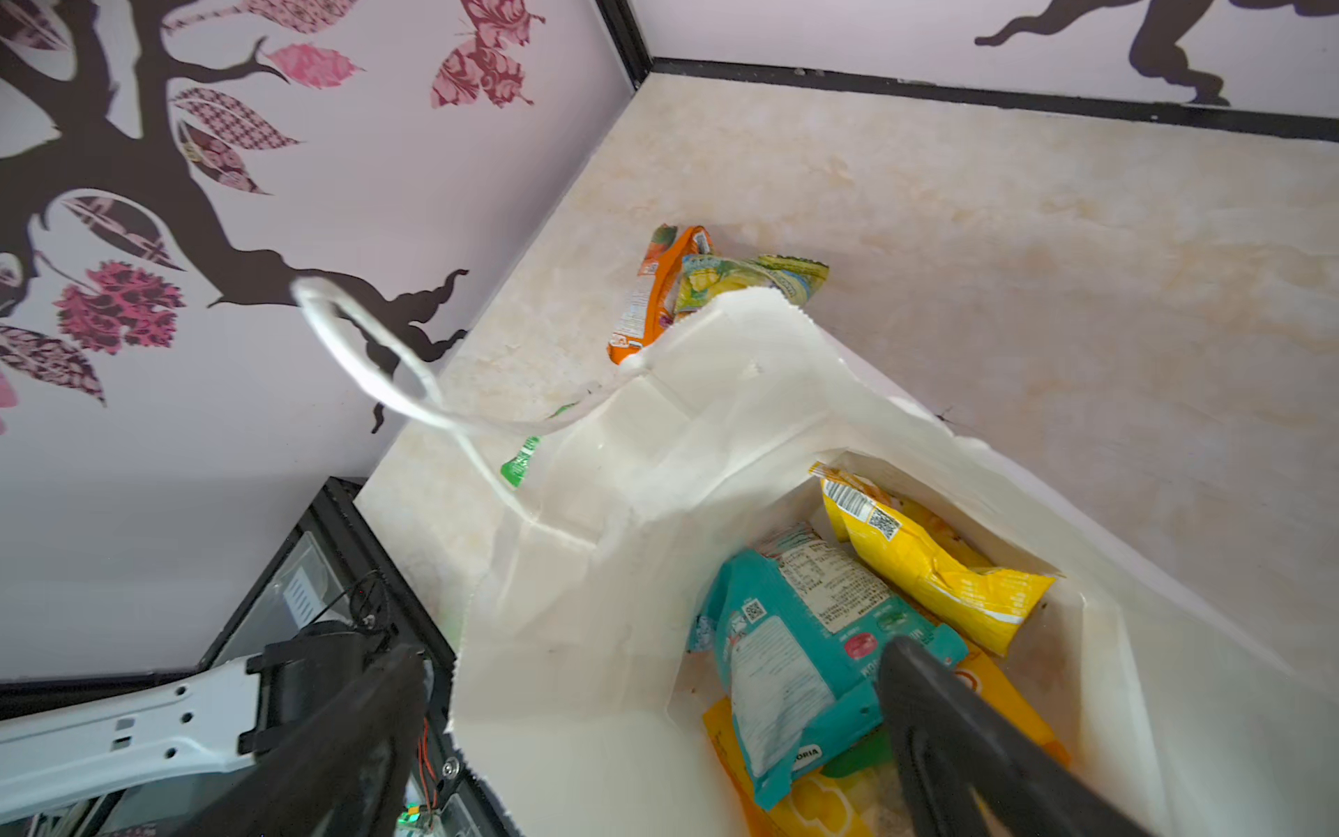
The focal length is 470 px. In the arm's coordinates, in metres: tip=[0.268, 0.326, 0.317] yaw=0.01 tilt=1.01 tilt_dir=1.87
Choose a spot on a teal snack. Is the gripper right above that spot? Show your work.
Teal snack: pixel (790, 646)
Where the gripper would land: (796, 659)
Error right in the picture ≈ -0.003 m
Error up in the picture ≈ 0.007 m
Picture right, in the arm's axes = (cos(yaw), sin(yaw)) = (cos(0.01), sin(0.01)) = (1.000, 0.010)
Picture up, in the arm's axes = (-sin(yaw), cos(yaw)) = (-0.010, 1.000)
Move = error right × picture right + error up × picture up = -0.003 × (1.000, 0.010) + 0.007 × (-0.010, 1.000) = (-0.003, 0.007) m
Goal = tip + move = (0.268, 0.326) + (-0.003, 0.007) = (0.265, 0.333) m
Length of the move = √((-0.003)² + 0.007²) = 0.008 m
Lined up (within 0.02 m)? 0.008 < 0.02, so yes
